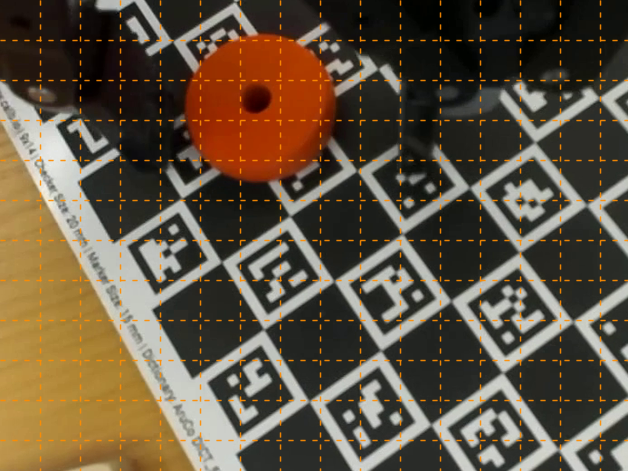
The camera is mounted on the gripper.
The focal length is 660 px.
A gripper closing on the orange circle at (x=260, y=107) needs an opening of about 3.6 cm.
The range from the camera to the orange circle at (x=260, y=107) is 16.5 cm.
